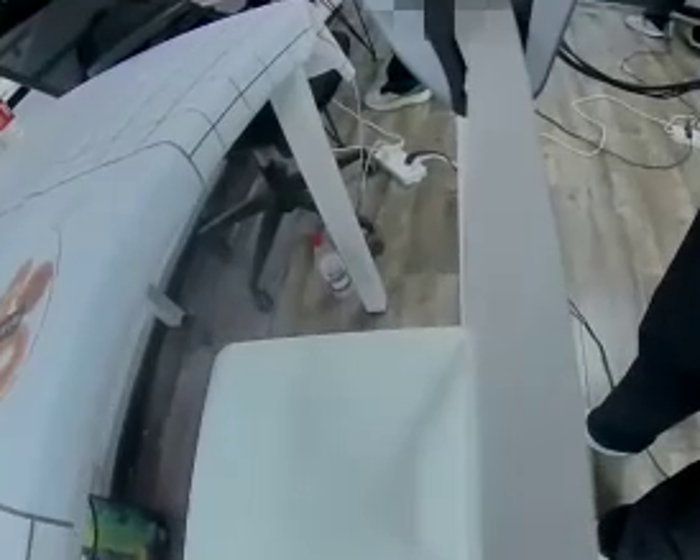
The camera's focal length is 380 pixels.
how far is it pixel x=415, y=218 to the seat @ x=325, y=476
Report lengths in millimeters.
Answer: It comes to 1020 mm.
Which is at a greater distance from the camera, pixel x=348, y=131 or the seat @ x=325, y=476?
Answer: Pixel x=348, y=131, by depth.
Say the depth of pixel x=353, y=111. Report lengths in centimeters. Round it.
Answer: About 188 cm.
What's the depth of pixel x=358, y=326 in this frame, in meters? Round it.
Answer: It's about 1.13 m away.
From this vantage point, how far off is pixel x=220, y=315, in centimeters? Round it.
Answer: Somewhere near 134 cm.
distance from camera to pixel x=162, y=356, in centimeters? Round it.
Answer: 134 cm from the camera.
